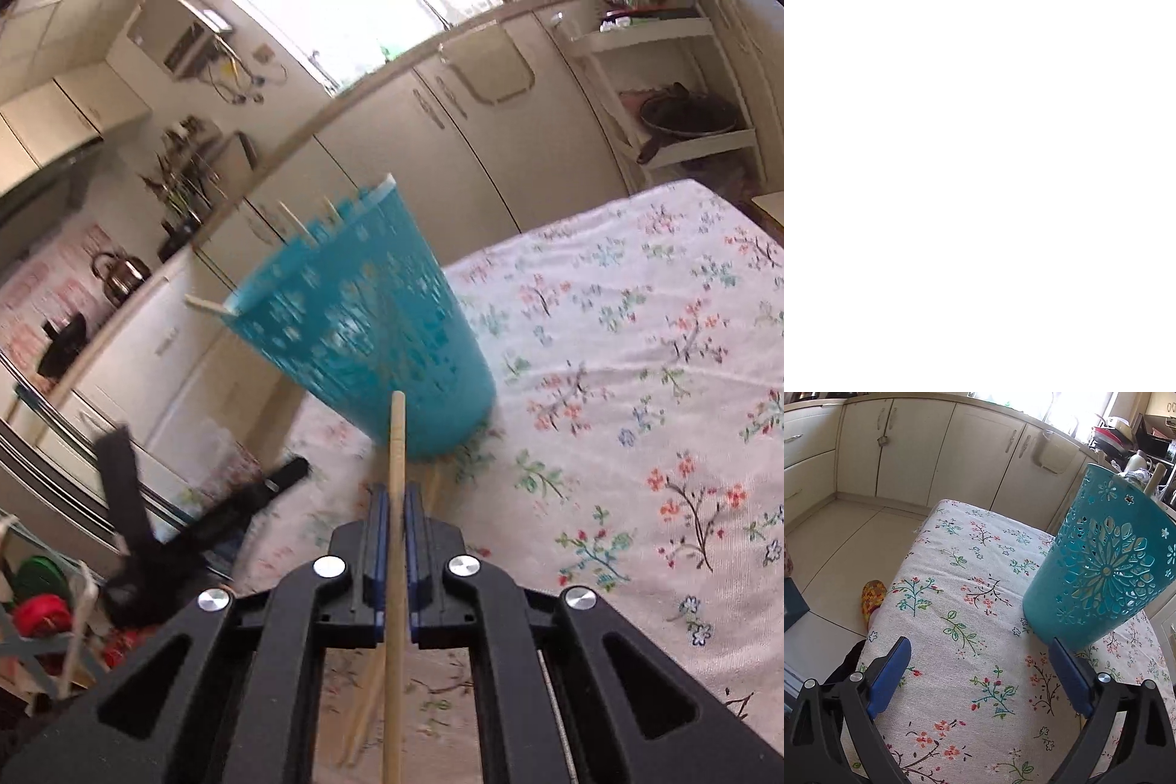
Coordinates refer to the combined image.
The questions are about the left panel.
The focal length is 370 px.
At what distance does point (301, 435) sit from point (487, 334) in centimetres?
21.3

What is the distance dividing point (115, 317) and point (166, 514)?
0.73m

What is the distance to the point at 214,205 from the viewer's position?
5.183 ft

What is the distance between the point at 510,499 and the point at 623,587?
0.275 ft

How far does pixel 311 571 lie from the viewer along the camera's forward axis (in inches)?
2.98

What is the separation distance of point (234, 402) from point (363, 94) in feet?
3.85

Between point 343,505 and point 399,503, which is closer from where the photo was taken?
point 399,503

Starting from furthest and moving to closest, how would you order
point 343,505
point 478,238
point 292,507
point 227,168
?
point 227,168 > point 478,238 > point 292,507 > point 343,505

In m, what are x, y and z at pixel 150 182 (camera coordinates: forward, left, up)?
(1.474, 1.324, 1.163)

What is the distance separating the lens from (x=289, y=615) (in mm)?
61

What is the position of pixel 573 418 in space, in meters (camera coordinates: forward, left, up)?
(0.202, -0.107, -0.015)

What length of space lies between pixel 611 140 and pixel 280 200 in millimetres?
1047

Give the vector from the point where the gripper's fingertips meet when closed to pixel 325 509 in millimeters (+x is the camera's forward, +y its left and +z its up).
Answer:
(152, 55, -52)

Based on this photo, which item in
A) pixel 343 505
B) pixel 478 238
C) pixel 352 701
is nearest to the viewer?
pixel 352 701

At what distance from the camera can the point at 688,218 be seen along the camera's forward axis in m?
0.23

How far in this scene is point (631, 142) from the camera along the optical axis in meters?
0.60

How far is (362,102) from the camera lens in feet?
2.66

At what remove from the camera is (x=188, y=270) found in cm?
129.5

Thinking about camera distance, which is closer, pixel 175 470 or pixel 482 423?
pixel 482 423

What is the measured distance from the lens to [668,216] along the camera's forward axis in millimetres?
248

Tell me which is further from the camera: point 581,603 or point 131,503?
point 131,503

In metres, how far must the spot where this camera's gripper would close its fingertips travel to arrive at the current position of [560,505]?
0.10

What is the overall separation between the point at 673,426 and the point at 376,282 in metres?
0.17

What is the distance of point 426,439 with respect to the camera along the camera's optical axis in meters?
0.24

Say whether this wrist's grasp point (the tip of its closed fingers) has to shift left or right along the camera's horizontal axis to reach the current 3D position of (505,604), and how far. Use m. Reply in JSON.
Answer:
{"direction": "right", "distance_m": 0.020}

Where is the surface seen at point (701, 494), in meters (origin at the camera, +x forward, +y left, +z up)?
(0.123, -0.143, -0.046)

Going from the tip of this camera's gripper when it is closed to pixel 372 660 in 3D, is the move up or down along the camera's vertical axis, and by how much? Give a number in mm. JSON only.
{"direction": "down", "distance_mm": 107}
